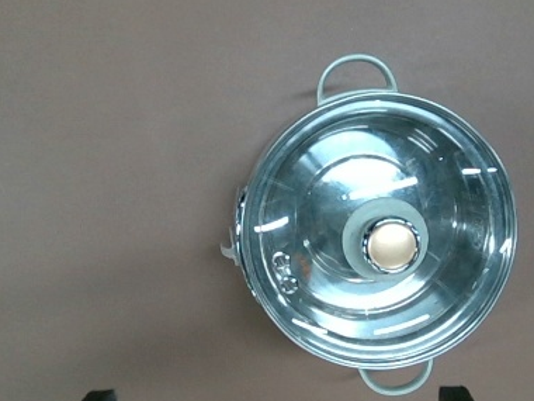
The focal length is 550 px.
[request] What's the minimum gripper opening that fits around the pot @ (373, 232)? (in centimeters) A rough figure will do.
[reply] around 25 cm
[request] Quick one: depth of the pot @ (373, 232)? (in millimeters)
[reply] around 420 mm
